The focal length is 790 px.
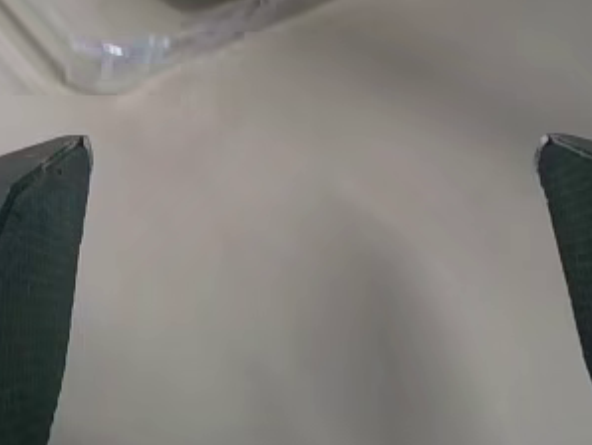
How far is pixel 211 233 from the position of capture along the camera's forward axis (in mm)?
131

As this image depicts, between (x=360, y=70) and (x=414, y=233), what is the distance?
0.143ft

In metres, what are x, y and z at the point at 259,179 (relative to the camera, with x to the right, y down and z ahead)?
(-0.007, -0.008, 0.141)

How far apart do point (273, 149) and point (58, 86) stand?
1.65 inches

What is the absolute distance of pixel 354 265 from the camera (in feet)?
0.437

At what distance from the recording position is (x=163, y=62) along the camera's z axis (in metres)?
0.152

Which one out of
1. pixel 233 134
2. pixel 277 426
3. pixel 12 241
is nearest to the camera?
pixel 12 241

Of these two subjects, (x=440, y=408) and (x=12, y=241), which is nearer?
(x=12, y=241)

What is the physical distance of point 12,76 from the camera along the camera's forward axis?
0.141 metres

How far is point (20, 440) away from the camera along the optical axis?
7.3 cm

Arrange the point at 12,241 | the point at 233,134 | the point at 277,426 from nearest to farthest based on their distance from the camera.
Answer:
the point at 12,241, the point at 277,426, the point at 233,134

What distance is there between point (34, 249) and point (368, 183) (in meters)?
0.080

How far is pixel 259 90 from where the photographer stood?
0.509 feet

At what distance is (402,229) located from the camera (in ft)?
0.459

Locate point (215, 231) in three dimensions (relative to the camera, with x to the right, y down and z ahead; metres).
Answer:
(-0.013, 0.001, 0.131)

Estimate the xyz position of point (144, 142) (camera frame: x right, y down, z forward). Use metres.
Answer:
(-0.028, -0.015, 0.140)

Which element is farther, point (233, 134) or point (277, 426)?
point (233, 134)

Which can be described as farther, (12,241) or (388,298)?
(388,298)

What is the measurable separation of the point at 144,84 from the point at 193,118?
1.2cm

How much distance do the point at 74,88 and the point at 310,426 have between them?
0.075 m

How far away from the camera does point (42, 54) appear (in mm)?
145

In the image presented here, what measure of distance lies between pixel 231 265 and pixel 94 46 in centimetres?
5.4

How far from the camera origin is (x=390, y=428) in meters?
0.117
